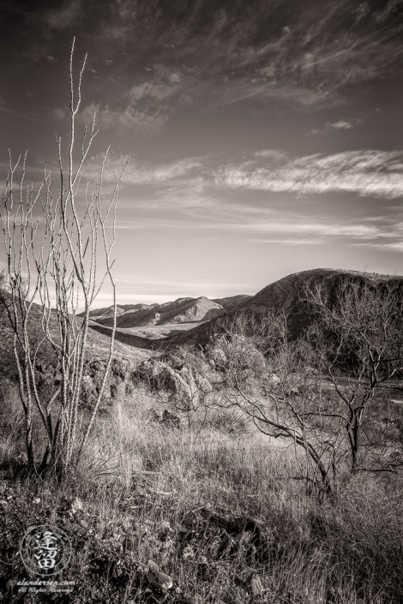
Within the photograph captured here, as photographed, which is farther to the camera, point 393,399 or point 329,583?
point 393,399

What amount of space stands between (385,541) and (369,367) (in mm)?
2674

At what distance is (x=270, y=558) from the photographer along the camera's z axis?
6.89 feet

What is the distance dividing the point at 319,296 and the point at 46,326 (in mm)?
4558

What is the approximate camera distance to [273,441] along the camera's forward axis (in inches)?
305

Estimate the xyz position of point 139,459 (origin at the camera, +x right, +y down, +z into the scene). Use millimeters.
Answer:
(-834, 2115, 3926)

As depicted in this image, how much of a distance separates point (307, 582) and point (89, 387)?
588 cm

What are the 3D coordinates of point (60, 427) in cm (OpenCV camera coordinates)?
(-119, 106, 247)

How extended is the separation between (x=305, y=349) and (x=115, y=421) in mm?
9198

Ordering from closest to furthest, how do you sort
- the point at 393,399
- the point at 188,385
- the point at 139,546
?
the point at 139,546 < the point at 188,385 < the point at 393,399

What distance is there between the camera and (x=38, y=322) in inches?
324

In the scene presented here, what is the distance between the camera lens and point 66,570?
1.44 m

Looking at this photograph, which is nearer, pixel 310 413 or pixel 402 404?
pixel 310 413

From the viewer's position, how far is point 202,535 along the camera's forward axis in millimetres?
2209

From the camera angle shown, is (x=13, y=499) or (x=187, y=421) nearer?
(x=13, y=499)

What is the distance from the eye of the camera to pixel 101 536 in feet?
5.85

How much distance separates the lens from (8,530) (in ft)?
5.28

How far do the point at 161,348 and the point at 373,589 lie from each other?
769 inches

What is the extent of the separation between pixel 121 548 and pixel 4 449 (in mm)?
2067

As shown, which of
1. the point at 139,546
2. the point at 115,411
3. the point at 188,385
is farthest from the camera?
the point at 188,385

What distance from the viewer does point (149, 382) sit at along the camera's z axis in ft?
28.0

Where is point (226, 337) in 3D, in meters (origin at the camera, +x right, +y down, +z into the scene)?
(1.37, 1.90, 15.85)

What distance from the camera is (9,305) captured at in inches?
335
